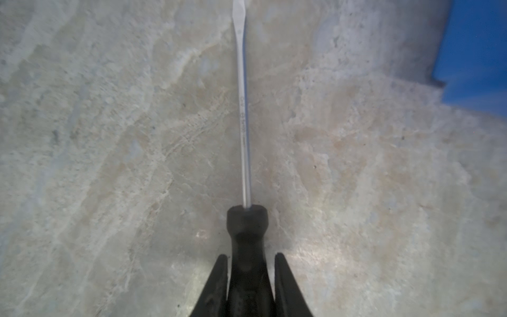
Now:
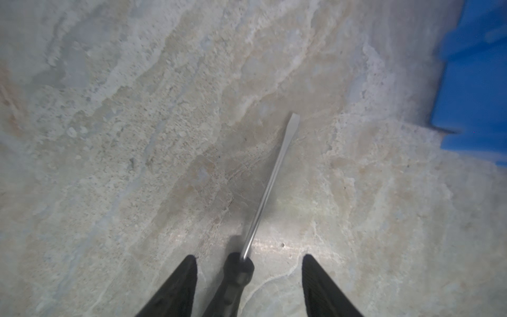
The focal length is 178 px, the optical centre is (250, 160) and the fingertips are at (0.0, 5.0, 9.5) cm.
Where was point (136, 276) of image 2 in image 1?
[68, 269]
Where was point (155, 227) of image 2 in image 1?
[85, 212]
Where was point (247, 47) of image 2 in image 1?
out of view
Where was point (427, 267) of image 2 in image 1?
[436, 275]
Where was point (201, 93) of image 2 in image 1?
[128, 49]
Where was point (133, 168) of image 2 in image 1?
[57, 142]
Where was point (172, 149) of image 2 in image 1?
[99, 118]
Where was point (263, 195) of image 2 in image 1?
[209, 176]
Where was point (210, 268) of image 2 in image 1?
[150, 263]
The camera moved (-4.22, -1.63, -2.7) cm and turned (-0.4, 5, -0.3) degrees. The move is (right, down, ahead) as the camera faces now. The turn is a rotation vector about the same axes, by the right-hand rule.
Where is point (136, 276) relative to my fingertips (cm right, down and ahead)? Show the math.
In image 1: (68, 269)
Lens distortion: small
With the camera's turn undone = (68, 269) rotated by (0.4, -5, 0.3) degrees = (33, 277)
Shift in x = 33 - 136 = -103 px
Pixels from centre = 33 - 250 = -217 px
Depth = (focal length * move right - pixels from centre * move ahead) / shift = (178 * (-4.22) - (-217) * (-2.7)) / (-103) = (-751.16 - 585.9) / (-103) = -1337.06 / (-103) = 13.0 cm
Right of the camera: about -8.4 cm
Down from the camera: about 8.0 cm
From the fingertips = (right, down, depth) - fingertips = (-8.4, 8.0, 13.0) - (0.0, 5.0, 9.5) = (-8.4, 3.0, 3.5) cm
Between the fingers? no
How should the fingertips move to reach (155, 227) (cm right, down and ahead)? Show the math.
In image 1: (85, 212)
Lens distortion: small
With the camera's turn undone = (85, 212) rotated by (0.4, -5, 0.3) degrees = (54, 214)
Shift in x = 54 - 155 = -101 px
Pixels from centre = 54 - 250 = -196 px
Depth = (focal length * move right - pixels from centre * move ahead) / shift = (178 * (-4.22) - (-196) * (-2.7)) / (-101) = (-751.16 - 529.2) / (-101) = -1280.36 / (-101) = 12.7 cm
Right of the camera: about -6.8 cm
Down from the camera: about 4.5 cm
From the fingertips = (right, down, depth) - fingertips = (-6.8, 4.5, 12.7) - (0.0, 5.0, 9.5) = (-6.8, -0.5, 3.2) cm
Between the fingers? no
